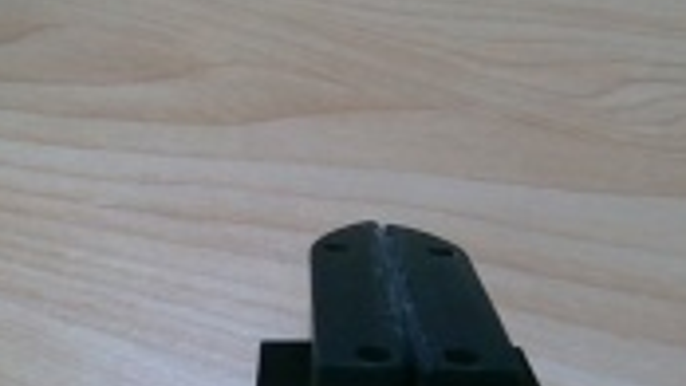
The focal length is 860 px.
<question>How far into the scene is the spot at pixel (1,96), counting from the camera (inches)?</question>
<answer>Approximately 8.8 in.</answer>
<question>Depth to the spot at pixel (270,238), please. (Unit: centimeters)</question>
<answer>Approximately 18.5 cm.</answer>
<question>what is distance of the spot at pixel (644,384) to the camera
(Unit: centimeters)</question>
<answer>Approximately 15.6 cm.</answer>
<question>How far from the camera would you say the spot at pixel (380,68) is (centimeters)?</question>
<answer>Approximately 22.6 cm.</answer>
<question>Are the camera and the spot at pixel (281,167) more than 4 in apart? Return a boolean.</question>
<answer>True</answer>
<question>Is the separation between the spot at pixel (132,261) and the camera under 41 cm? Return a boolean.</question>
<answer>True</answer>
